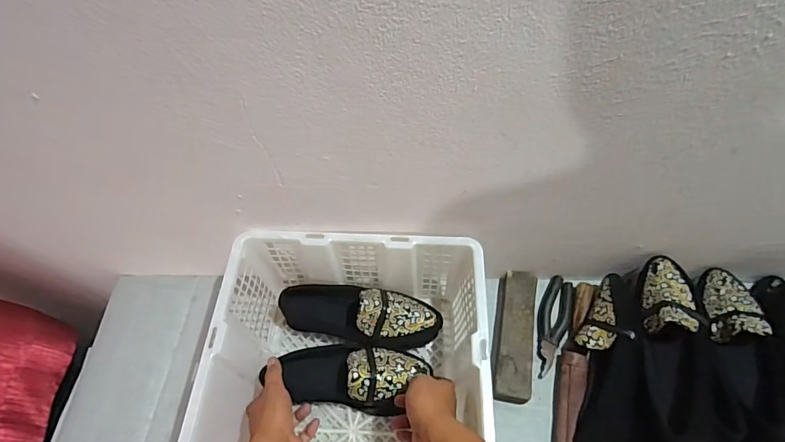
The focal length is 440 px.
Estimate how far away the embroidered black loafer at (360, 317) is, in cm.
68.5
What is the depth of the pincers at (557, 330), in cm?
70.7
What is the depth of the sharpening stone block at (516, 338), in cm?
69.2
